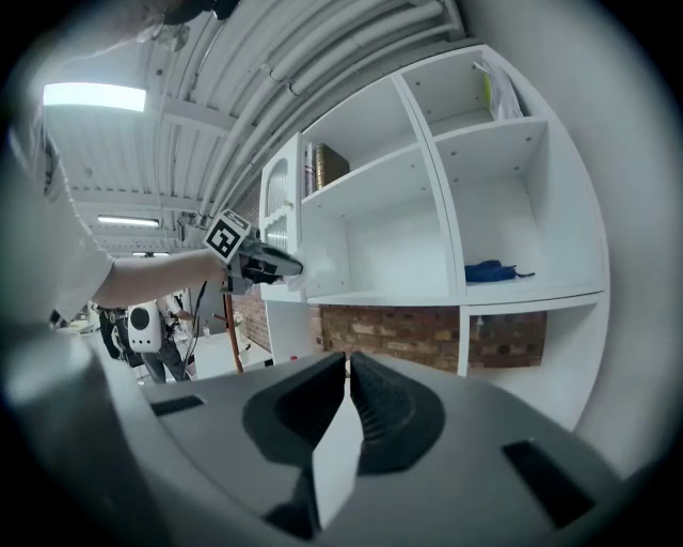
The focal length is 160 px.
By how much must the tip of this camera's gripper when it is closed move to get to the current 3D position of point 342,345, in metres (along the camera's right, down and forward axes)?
(-0.017, 0.330, 0.695)

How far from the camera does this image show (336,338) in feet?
2.697

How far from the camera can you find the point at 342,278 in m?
0.632

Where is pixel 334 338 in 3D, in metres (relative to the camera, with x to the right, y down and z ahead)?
(-0.065, 0.354, 0.833)

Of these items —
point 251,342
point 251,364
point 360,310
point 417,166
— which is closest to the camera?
point 417,166

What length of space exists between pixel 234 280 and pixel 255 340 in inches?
63.62

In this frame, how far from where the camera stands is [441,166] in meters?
0.248

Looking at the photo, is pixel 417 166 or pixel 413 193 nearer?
pixel 417 166

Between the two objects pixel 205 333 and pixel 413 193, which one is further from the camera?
pixel 205 333

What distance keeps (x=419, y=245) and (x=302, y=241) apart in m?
0.381

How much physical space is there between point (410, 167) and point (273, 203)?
52.7 centimetres

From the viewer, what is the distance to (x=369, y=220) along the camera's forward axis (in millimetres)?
613

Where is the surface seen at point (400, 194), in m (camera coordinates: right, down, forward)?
(0.175, -0.251, 0.478)

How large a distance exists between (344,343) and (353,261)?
435mm

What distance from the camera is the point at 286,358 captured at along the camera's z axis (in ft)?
2.251

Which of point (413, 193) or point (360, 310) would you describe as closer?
point (413, 193)

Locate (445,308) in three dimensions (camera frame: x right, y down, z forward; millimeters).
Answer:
(351, 126, 513)

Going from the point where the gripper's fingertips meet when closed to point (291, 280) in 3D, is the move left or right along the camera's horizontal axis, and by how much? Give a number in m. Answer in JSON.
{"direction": "left", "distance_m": 0.113}

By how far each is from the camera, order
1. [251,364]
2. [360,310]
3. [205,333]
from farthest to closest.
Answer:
1. [205,333]
2. [251,364]
3. [360,310]

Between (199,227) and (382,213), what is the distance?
3.842 meters

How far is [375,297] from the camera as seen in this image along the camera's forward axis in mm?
346

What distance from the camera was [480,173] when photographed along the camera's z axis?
326mm

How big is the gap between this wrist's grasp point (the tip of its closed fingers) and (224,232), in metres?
0.276

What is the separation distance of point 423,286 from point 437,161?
36.8cm

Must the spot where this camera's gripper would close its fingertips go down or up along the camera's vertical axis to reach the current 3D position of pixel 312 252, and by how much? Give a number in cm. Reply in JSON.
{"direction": "up", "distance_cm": 9.6}

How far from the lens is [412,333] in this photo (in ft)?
1.921

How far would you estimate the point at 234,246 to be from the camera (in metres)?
0.248
